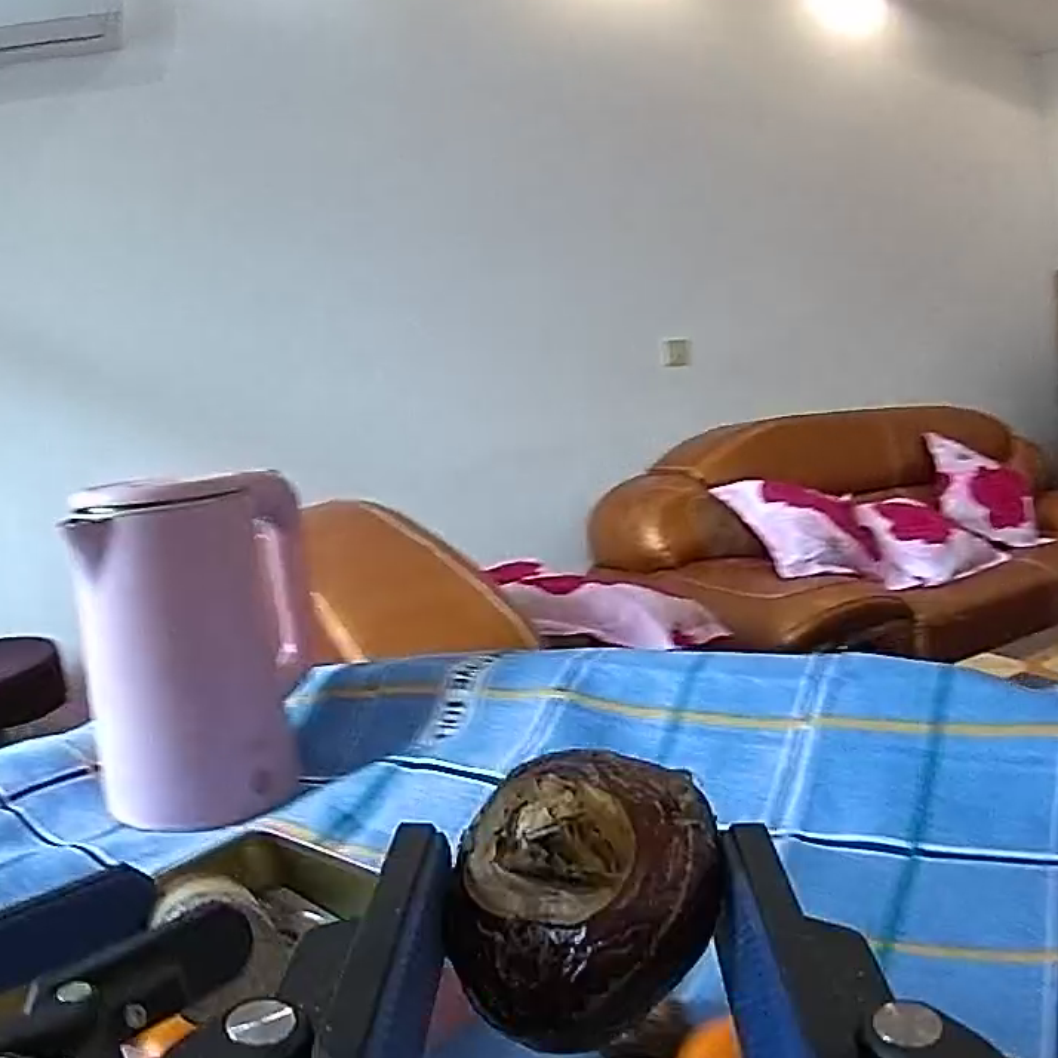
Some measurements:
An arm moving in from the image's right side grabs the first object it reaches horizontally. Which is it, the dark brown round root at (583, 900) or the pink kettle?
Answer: The dark brown round root
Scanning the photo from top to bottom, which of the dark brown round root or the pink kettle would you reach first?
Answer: The pink kettle
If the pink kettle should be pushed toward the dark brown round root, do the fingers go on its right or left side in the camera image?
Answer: Left
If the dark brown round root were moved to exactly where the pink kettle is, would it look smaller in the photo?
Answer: Yes
